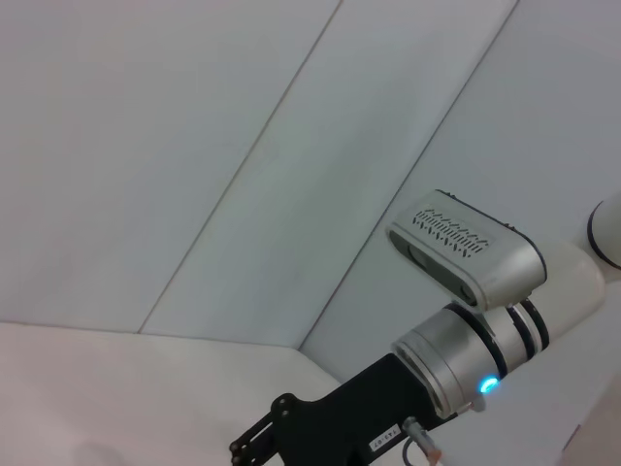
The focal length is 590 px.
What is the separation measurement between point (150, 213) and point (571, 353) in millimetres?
591

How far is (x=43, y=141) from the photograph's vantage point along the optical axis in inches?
16.53

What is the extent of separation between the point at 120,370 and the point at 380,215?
0.512 m

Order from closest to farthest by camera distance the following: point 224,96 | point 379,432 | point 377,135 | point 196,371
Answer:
1. point 379,432
2. point 224,96
3. point 196,371
4. point 377,135

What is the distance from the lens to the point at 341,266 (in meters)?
0.903

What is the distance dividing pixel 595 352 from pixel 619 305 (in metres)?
0.071

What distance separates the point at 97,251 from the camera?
0.512 m

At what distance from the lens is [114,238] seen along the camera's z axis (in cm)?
51.7

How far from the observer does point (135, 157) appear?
49.0 cm

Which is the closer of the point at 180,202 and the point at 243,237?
the point at 180,202

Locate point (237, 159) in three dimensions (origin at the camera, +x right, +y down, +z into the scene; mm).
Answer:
(-67, -76, 587)

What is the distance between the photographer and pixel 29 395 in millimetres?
408

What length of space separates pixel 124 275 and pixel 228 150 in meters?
0.152

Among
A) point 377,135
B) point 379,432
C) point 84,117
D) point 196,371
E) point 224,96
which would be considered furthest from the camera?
point 377,135

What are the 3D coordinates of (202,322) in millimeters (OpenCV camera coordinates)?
(-118, 101, 686)

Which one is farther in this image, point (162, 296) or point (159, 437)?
point (162, 296)

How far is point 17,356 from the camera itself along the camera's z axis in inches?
17.52

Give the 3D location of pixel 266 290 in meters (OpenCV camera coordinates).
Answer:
(-0.049, 0.071, 0.763)

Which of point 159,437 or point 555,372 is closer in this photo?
point 159,437

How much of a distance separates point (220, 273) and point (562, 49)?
23.49 inches

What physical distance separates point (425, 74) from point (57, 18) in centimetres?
52.7

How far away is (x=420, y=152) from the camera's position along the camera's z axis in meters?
0.913

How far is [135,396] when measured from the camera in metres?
0.494
